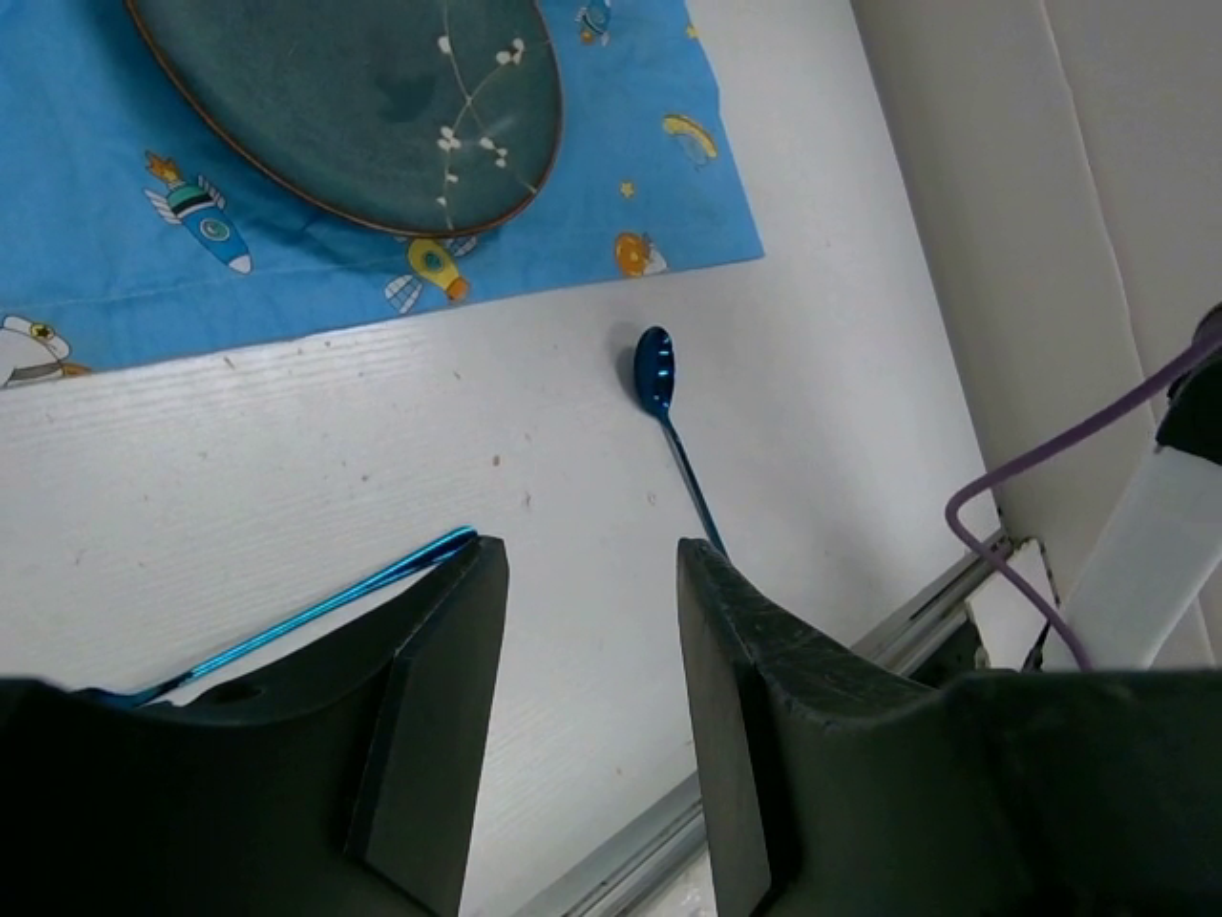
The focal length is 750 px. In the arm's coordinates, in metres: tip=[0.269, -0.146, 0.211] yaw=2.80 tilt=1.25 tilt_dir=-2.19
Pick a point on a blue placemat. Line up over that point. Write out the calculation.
Blue placemat: at (149, 249)
Going straight down, the gripper lands at: (280, 612)
Error right in the image ≈ -0.067 m
Error up in the image ≈ 0.138 m
Image right, in the arm's axes = (cos(yaw), sin(yaw)) = (cos(2.80), sin(2.80)) = (-0.942, 0.335)
Image up, in the arm's axes = (-sin(yaw), cos(yaw)) = (-0.335, -0.942)
Move = error right * image right + error up * image up = -0.067 * (-0.942, 0.335) + 0.138 * (-0.335, -0.942) = (0.017, -0.152) m
Goal = tip + move = (0.269, -0.146) + (0.017, -0.152) = (0.286, -0.298) m
Distance to move = sqrt(0.017^2 + (-0.152)^2) = 0.153 m
Lined up before the move (within 0.02 m)? 0.153 >= 0.02, so no
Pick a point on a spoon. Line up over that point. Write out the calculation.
Spoon: at (655, 352)
Going straight down, the gripper lands at: (280, 612)
Error right in the image ≈ 0.189 m
Error up in the image ≈ 0.157 m
Image right, in the arm's axes = (cos(yaw), sin(yaw)) = (cos(2.80), sin(2.80)) = (-0.942, 0.335)
Image up, in the arm's axes = (-sin(yaw), cos(yaw)) = (-0.335, -0.942)
Move = error right * image right + error up * image up = 0.189 * (-0.942, 0.335) + 0.157 * (-0.335, -0.942) = (-0.231, -0.085) m
Goal = tip + move = (0.269, -0.146) + (-0.231, -0.085) = (0.038, -0.231) m
Distance to move = sqrt((-0.231)^2 + (-0.085)^2) = 0.246 m
Lined up before the move (within 0.02 m)? 0.246 >= 0.02, so no
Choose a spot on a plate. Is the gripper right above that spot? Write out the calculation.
Plate: at (405, 113)
Going straight down, the gripper lands at: (280, 612)
Error right in the image ≈ 0.028 m
Error up in the image ≈ 0.246 m
Image right, in the arm's axes = (cos(yaw), sin(yaw)) = (cos(2.80), sin(2.80)) = (-0.942, 0.335)
Image up, in the arm's axes = (-sin(yaw), cos(yaw)) = (-0.335, -0.942)
Move = error right * image right + error up * image up = 0.028 * (-0.942, 0.335) + 0.246 * (-0.335, -0.942) = (-0.109, -0.222) m
Goal = tip + move = (0.269, -0.146) + (-0.109, -0.222) = (0.160, -0.368) m
Distance to move = sqrt((-0.109)^2 + (-0.222)^2) = 0.247 m
Lined up (within 0.02 m)? 0.247 >= 0.02, so no
